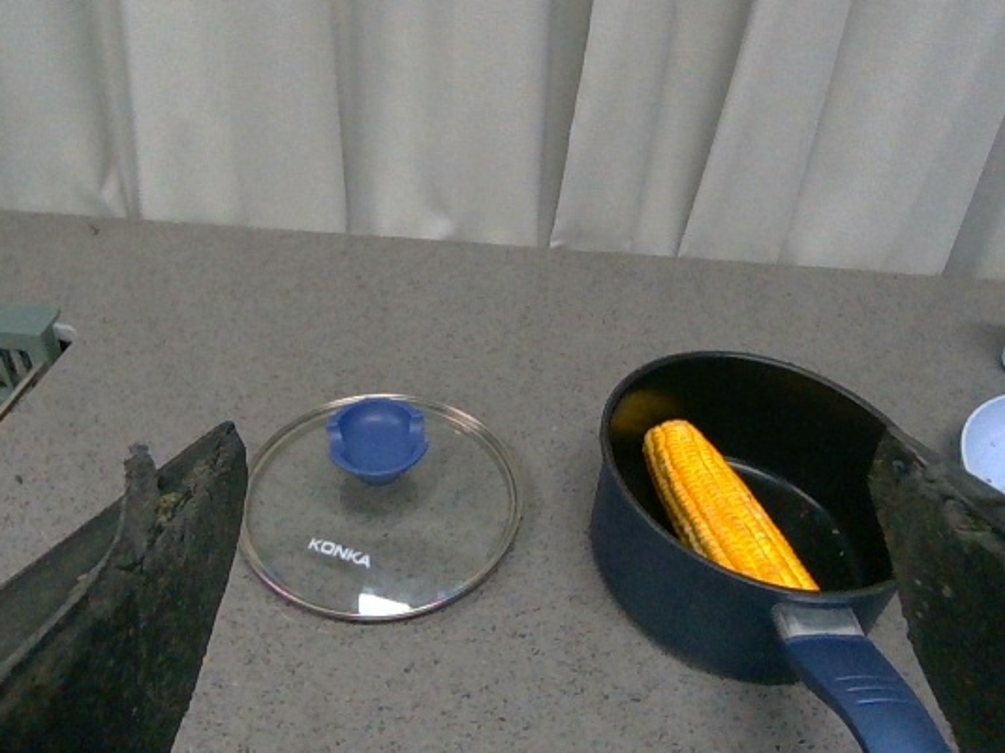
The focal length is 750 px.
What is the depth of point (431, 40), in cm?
62.3
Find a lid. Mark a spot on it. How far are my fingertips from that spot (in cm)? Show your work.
Where the fingertips would meet: at (559, 450), depth ≈ 10.2 cm
Lid: at (382, 509), depth ≈ 44.2 cm
Ahead = object depth - fingertip depth = 44.2 - 10.2 = 34.0 cm
Right of the fingertips ≈ -7.0 cm
Down from the fingertips ≈ 9.7 cm
Distance = √(ahead² + right² + down²) = √(34.0² + (-7.0)² + 9.7²) = 36.0 cm
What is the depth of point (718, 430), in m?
0.470
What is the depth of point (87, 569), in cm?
6.9
